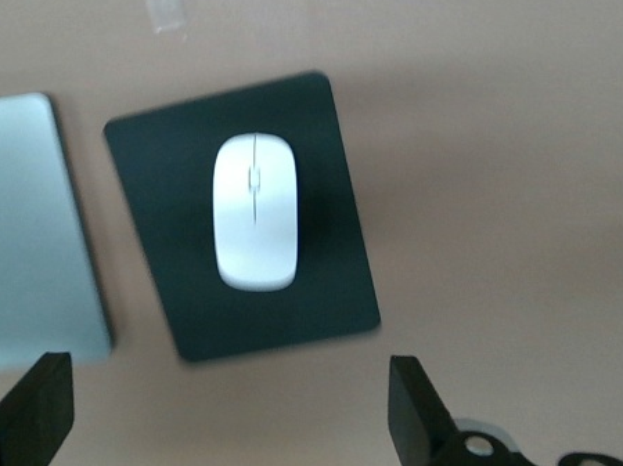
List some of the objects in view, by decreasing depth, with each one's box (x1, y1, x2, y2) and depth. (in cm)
black mouse pad: [105, 72, 379, 361], 38.1 cm
white computer mouse: [213, 133, 298, 292], 37.6 cm

